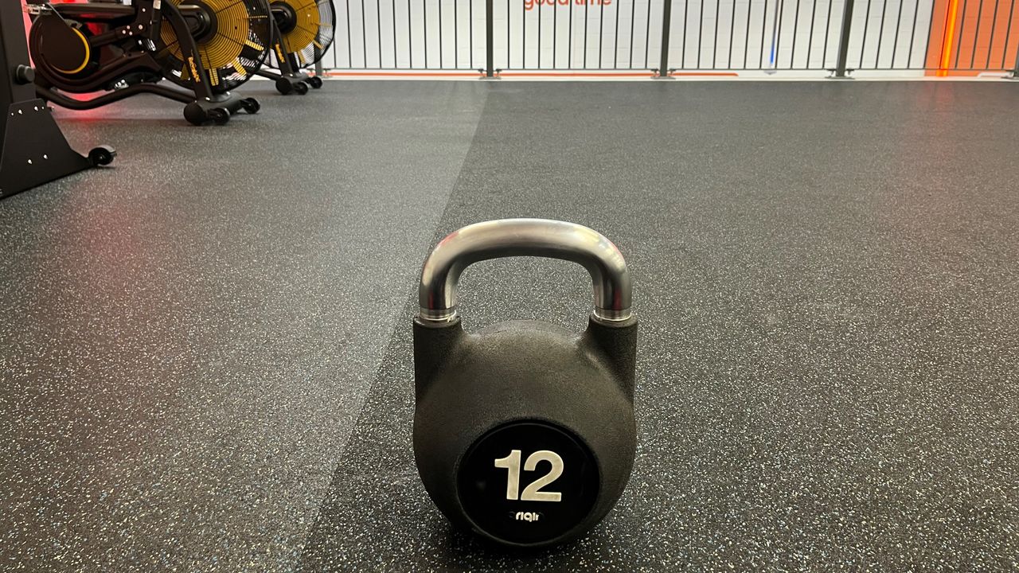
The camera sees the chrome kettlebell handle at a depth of 91.7 cm.
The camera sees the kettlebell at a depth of 93.2 cm.
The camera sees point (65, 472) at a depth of 117.3 cm.
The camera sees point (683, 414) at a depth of 129.9 cm.
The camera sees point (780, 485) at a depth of 113.7 cm.
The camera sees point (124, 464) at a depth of 118.9 cm.
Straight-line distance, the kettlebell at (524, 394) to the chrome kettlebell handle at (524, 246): 12.4 cm.
